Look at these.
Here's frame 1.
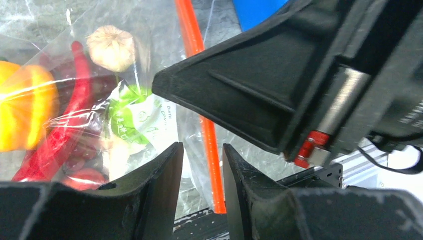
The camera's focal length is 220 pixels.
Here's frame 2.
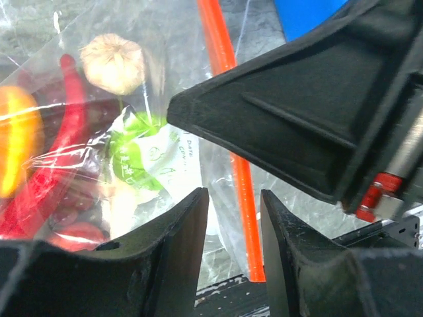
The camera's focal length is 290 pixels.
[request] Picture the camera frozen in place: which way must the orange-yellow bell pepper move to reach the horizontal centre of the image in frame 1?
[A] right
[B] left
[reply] A
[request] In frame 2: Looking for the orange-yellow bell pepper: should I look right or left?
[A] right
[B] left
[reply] B
